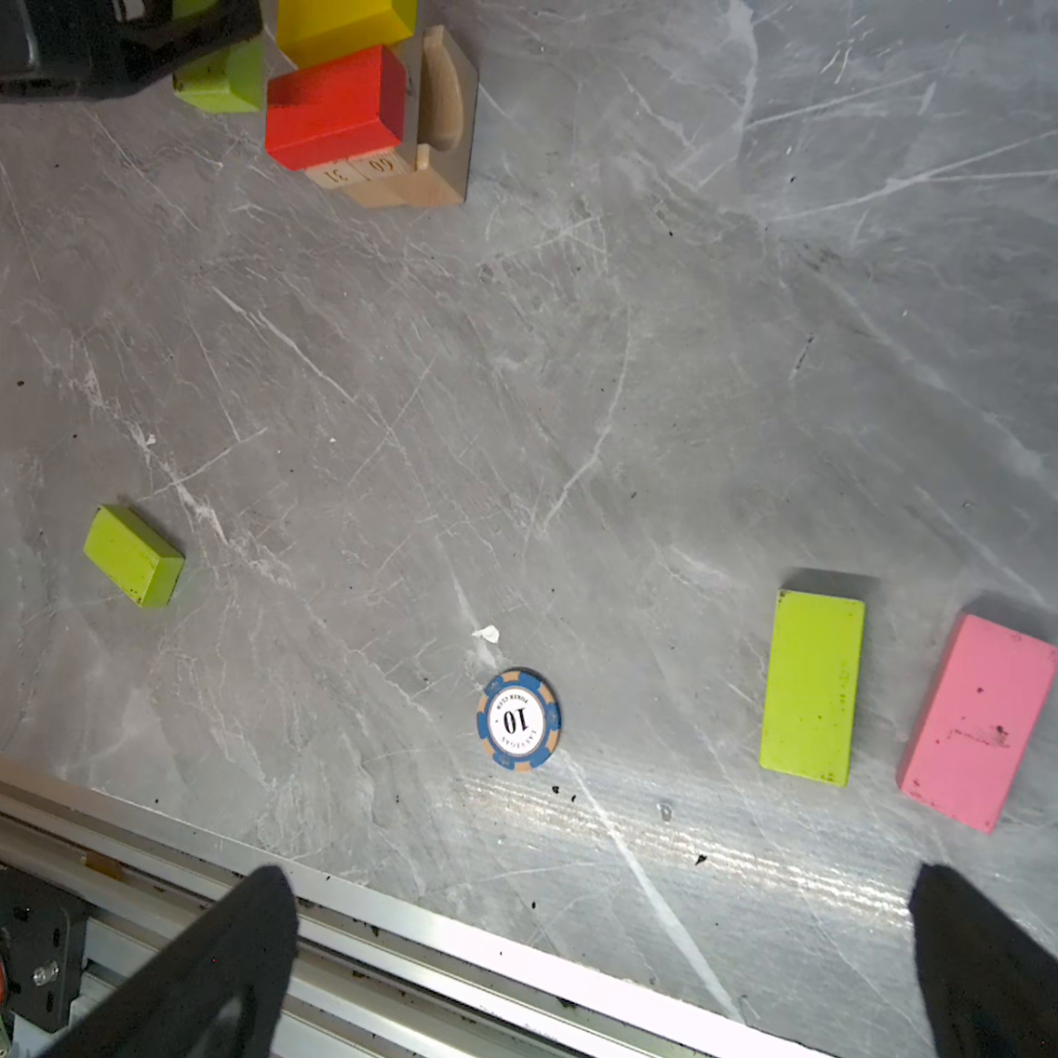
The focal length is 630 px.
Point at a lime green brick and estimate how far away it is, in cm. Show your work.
Pixel: (816, 645)
Opposite edges: (767, 683), (855, 692)
Size in the image = √((855 − 767)² + (692 − 683)²) = 88 px
Real size ≈ 2.9 cm
Distance = focal length × real size ÷ size in the image = 630 × 2.9 ÷ 88 = 20.8 cm
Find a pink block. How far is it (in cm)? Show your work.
Pixel: (965, 754)
Opposite edges: (941, 811), (1012, 631)
Size in the image = √((1012 − 941)² + (811 − 631)²) = 193 px
Real size ≈ 5.9 cm
Distance = focal length × real size ÷ size in the image = 630 × 5.9 ÷ 193 = 19.3 cm
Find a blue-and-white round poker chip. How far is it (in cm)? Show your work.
Pixel: (518, 703)
Opposite edges: (491, 679), (547, 760)
Size in the image = √((547 − 491)² + (760 − 679)²) = 98 px
Real size ≈ 4.0 cm
Distance = focal length × real size ÷ size in the image = 630 × 4.0 ÷ 98 = 25.7 cm
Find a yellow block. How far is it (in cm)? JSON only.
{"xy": [314, 48], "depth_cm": 26.1}
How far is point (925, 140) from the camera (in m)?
0.228
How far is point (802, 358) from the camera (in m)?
0.240
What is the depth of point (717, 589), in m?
0.248
